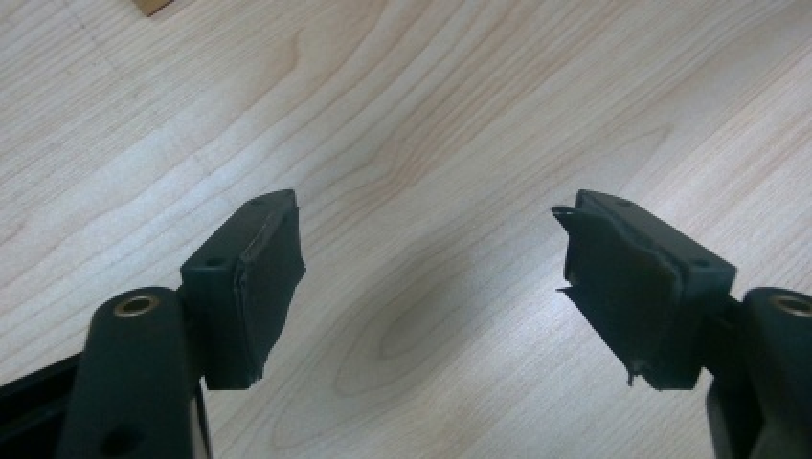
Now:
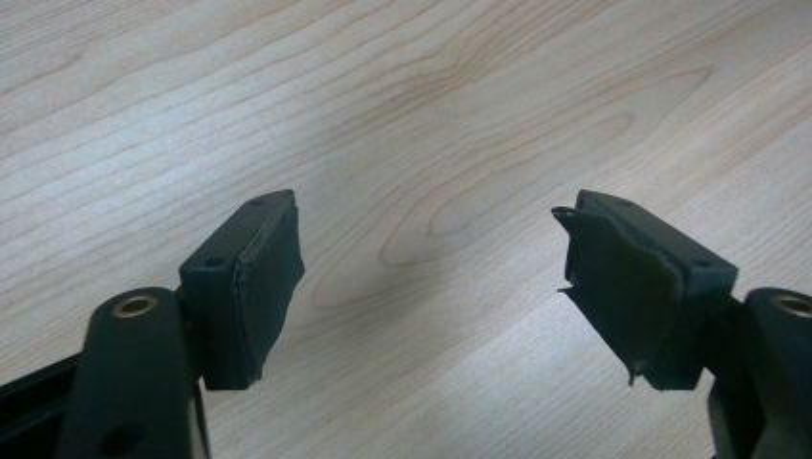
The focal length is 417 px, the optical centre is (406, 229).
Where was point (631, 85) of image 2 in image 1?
[581, 160]
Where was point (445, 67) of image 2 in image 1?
[380, 175]
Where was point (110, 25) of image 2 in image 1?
[48, 188]
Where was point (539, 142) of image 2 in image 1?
[486, 241]
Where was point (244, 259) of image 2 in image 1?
on the gripper
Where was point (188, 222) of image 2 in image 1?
hidden
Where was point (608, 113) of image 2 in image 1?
[558, 196]
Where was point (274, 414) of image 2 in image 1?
out of view
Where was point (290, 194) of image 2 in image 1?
on the gripper
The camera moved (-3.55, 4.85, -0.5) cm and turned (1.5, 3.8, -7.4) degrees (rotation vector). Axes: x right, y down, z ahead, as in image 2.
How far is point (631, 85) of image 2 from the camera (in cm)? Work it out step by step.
Match in image 1: (581, 160)
Lens distortion: small
Without the rotation = (581, 160) rotated by (-1.5, -3.8, 7.4) degrees = (555, 193)
Parallax in y = 193 - 85 = 108 px
Pixels from centre = 193 - 229 = -36 px
Depth = (focal length * move down - pixels from centre * move ahead) / parallax = (417 * 4.85 - (-36) * (-0.5)) / 108 = (2022.45 - 18) / 108 = 2004.45 / 108 = 18.6 cm
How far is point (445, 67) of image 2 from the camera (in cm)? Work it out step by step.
Match in image 1: (380, 175)
Lens distortion: small
Without the rotation = (380, 175) rotated by (-1.5, -3.8, 7.4) degrees = (359, 181)
Parallax in y = 181 - 67 = 114 px
Pixels from centre = 181 - 229 = -48 px
Depth = (focal length * move down - pixels from centre * move ahead) / parallax = (417 * 4.85 - (-48) * (-0.5)) / 114 = (2022.45 - 24) / 114 = 1998.45 / 114 = 17.5 cm
